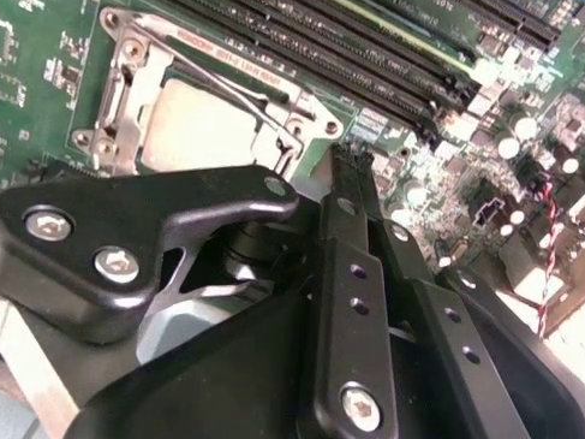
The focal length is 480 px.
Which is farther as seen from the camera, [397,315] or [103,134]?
[103,134]

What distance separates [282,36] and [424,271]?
0.11 meters

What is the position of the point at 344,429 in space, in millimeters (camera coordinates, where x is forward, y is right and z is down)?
(60, 6, 26)

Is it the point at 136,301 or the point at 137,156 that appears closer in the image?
the point at 136,301

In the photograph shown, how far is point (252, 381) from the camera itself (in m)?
0.07

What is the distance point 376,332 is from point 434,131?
0.12 meters

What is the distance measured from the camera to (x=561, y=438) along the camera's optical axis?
0.09m

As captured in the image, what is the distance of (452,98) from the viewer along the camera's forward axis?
0.554 feet

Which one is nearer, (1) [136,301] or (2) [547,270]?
(1) [136,301]

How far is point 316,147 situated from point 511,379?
12.4 cm

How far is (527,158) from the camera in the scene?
192 millimetres

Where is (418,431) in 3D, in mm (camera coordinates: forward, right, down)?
(72, 19, 32)

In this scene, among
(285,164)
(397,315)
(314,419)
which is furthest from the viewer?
(285,164)

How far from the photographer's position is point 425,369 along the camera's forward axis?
0.08 meters

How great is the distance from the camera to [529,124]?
17.6 cm

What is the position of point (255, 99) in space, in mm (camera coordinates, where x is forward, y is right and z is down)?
(186, -15, -47)

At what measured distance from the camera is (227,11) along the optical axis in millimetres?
172

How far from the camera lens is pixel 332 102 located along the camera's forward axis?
7.43 inches

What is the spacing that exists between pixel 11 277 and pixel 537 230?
197mm

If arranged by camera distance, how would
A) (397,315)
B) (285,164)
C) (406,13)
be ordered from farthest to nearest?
(285,164) > (406,13) > (397,315)

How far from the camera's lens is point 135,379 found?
6.3cm

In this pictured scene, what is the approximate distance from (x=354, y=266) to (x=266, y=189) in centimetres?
3.3

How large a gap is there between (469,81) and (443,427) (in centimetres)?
13.4
